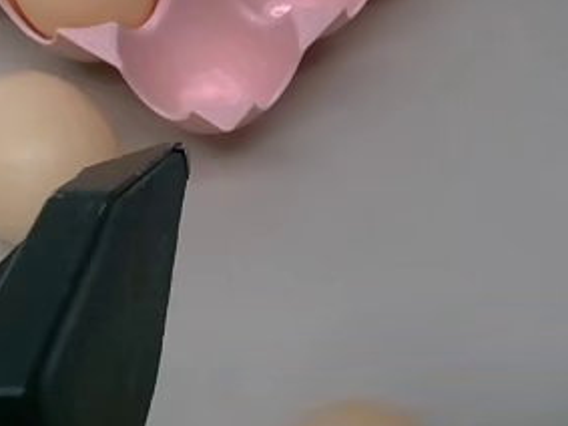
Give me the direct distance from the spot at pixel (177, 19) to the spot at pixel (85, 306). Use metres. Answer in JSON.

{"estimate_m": 0.173}

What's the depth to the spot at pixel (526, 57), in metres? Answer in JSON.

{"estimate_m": 0.266}

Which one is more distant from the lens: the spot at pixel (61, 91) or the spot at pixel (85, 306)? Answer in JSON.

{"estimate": "spot at pixel (61, 91)"}

